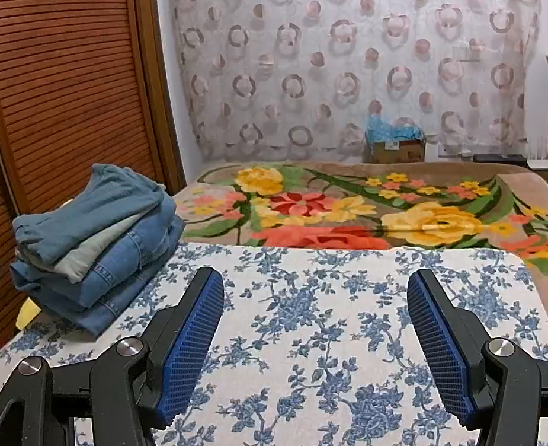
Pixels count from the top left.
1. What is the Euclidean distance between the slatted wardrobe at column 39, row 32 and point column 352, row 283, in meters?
1.07
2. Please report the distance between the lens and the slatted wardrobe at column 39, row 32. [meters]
0.85
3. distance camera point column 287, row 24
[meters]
1.97
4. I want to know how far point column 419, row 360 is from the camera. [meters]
0.31
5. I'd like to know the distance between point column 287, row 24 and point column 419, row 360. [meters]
2.08
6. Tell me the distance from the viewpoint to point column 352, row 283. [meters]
0.44
